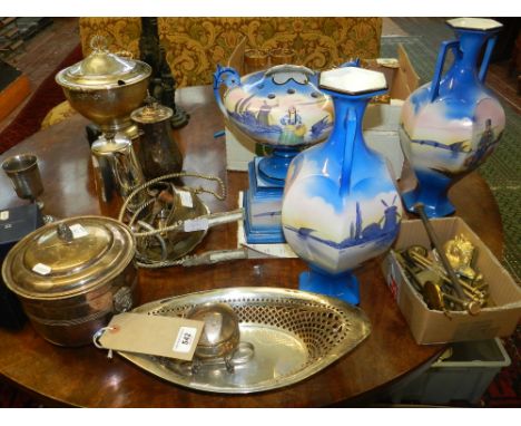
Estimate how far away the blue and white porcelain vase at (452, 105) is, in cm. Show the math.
Edges: (451, 18), (451, 214)
True size ~ 36.1 cm
Size in pixels = 214 - 18 = 196 px
Focal length ~ 430 px
Distance from the camera = focal length * true size / size in pixels = 430 * 36.1 / 196 = 79.2 cm
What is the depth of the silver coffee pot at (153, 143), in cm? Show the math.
Edges: (147, 95), (165, 174)
True size ~ 18.7 cm
Size in pixels = sqrt((165 - 147)**2 + (174 - 95)**2) = 81 px
Distance from the camera = focal length * true size / size in pixels = 430 * 18.7 / 81 = 99.3 cm
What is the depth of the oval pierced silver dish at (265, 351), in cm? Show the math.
Edges: (120, 354), (348, 352)
True size ~ 35.7 cm
Size in pixels = sqrt((348 - 120)**2 + (354 - 352)**2) = 228 px
Distance from the camera = focal length * true size / size in pixels = 430 * 35.7 / 228 = 67.3 cm
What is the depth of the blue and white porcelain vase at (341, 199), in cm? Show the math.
Edges: (365, 68), (327, 295)
True size ~ 31.9 cm
Size in pixels = sqrt((365 - 327)**2 + (295 - 68)**2) = 230 px
Distance from the camera = focal length * true size / size in pixels = 430 * 31.9 / 230 = 59.6 cm
